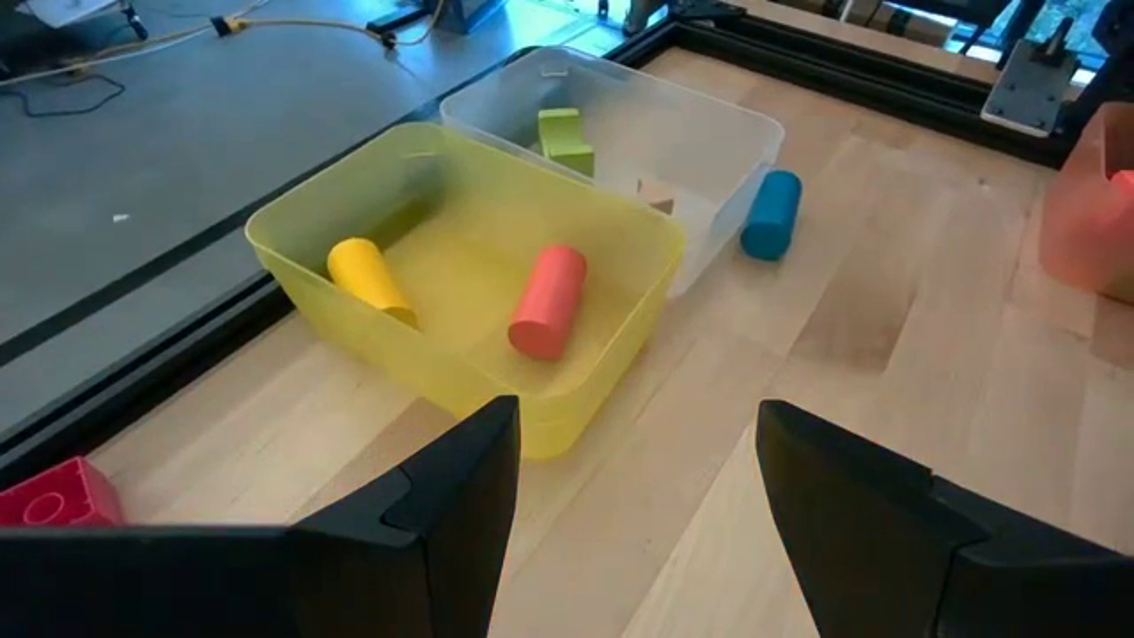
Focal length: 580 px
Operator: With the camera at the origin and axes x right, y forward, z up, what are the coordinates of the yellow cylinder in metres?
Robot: (-0.114, 0.305, 0.032)
